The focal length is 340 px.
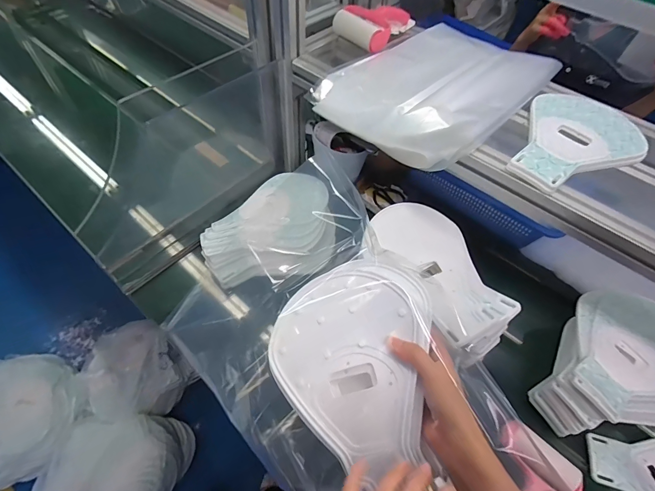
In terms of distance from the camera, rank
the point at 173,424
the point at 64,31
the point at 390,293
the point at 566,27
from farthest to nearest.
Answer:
1. the point at 64,31
2. the point at 173,424
3. the point at 566,27
4. the point at 390,293

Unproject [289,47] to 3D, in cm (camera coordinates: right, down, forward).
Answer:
(-6.8, -35.6, 61.1)

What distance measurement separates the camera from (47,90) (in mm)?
2178

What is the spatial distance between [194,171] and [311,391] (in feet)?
4.739

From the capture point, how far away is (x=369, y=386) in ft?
1.168

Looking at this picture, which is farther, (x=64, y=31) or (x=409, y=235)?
(x=64, y=31)

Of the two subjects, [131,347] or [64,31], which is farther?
[64,31]

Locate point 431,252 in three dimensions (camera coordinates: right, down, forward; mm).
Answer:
(172, 12, 563)

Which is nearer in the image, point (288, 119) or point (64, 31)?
point (288, 119)

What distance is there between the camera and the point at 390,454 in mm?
342

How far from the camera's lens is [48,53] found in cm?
179.3

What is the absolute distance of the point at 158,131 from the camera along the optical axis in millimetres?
1475

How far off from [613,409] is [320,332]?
0.426m

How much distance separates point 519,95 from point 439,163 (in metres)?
0.256

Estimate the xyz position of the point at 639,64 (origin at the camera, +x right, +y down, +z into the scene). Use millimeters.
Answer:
(684, -397, 745)

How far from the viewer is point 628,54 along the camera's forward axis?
2.460 ft

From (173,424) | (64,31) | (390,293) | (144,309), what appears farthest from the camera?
(64,31)

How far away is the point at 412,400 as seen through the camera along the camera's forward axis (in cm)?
33.9

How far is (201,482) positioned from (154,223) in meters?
1.118

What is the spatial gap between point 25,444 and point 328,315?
122.7 cm

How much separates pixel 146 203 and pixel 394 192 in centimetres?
135.4

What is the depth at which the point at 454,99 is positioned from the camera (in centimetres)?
56.0

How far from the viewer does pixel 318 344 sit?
15.28 inches
